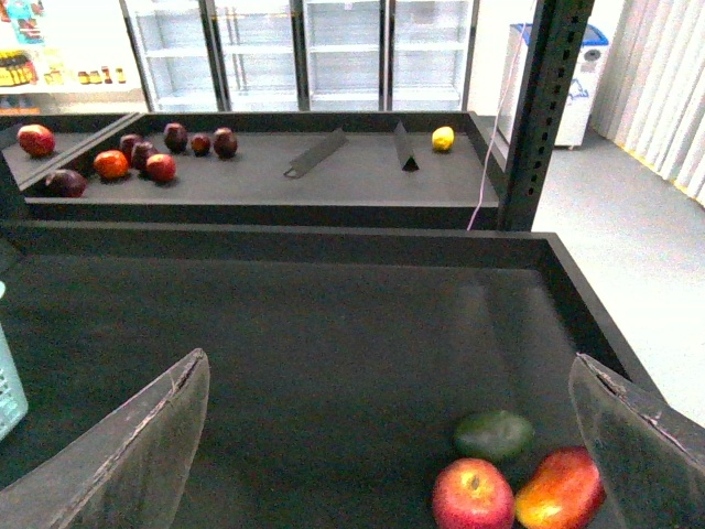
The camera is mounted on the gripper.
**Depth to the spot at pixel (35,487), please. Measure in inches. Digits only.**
2.4

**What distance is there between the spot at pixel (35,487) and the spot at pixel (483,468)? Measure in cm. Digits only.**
45.6

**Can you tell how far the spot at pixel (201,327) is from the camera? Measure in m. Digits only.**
0.730

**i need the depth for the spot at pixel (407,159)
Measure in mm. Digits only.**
1309

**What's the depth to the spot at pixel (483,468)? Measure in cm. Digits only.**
44.5

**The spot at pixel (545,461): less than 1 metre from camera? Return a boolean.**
true

